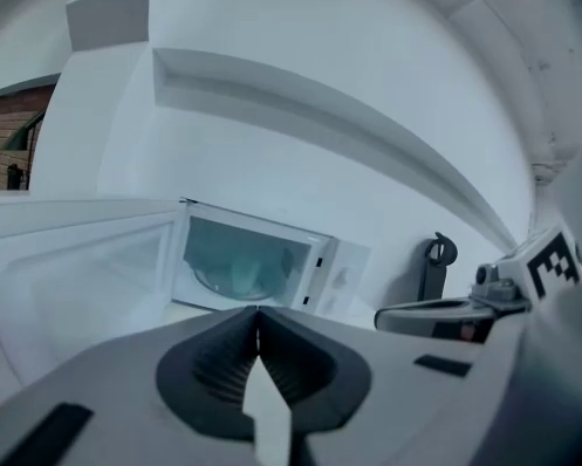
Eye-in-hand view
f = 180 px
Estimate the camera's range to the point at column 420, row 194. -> 34.2 inches from the camera.
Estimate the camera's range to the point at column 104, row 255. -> 4.9 inches from the camera.
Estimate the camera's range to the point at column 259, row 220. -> 14.3 inches from the camera.
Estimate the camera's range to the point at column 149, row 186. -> 20.0 inches from the camera.
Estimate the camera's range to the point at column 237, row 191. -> 23.9 inches from the camera.
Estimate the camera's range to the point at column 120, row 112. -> 11.8 inches from the camera.
